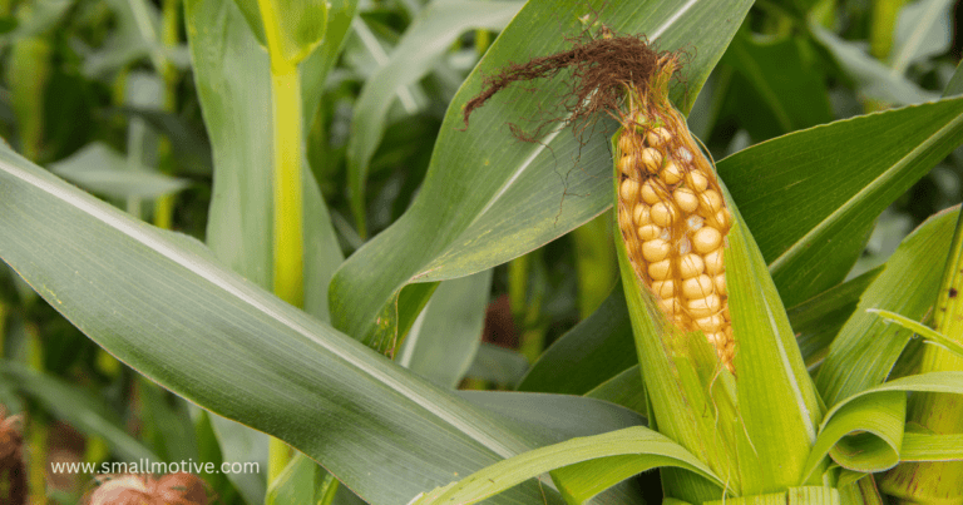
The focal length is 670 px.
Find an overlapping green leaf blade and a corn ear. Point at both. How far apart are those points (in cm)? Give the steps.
Overlapping green leaf blade: pixel (892, 295), depth ~ 30.6 cm
Corn ear: pixel (706, 315), depth ~ 27.1 cm
Difference in the image plane ~ 9.7 cm
Depth difference = 30.6 - 27.1 = 3.5 cm
Total distance = sqrt(difference in the image plane**2 + depth difference**2) = sqrt(9.7**2 + 3.5**2) = 10.3 cm
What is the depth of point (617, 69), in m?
0.284
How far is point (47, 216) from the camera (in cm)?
30.2
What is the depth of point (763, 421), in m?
0.267
